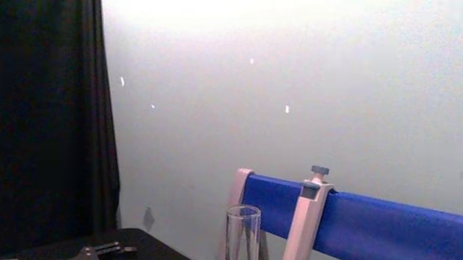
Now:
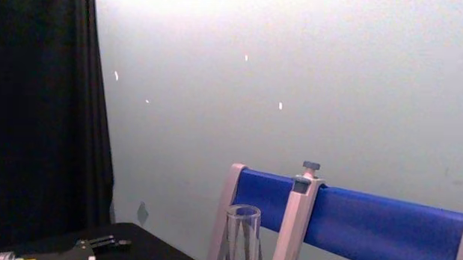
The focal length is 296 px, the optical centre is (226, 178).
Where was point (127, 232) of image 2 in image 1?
[133, 238]
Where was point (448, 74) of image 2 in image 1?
[461, 74]
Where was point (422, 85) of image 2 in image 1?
[433, 86]
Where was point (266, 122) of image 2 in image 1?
[272, 126]
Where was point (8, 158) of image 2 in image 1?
[16, 165]
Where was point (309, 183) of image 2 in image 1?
[318, 188]
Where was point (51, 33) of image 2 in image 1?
[58, 40]
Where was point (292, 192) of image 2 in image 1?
[300, 197]
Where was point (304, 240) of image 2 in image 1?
[314, 248]
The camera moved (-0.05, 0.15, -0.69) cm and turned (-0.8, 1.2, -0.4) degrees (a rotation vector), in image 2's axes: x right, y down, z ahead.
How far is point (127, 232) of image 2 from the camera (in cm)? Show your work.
Same point in image 1: (133, 238)
Lens distortion: small
Without the rotation = (133, 238) rotated by (0.8, -1.2, 0.4) degrees = (126, 233)
Parallax in x = 126 - 127 = -1 px, too small to triangulate
Estimated depth ~ 85.2 cm
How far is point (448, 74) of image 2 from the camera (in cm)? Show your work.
Same point in image 1: (461, 74)
Lens distortion: small
Without the rotation = (461, 74) rotated by (0.8, -1.2, 0.4) degrees = (453, 73)
Parallax in x = 453 - 448 = 5 px, too small to triangulate
Estimated depth ~ 31.9 cm
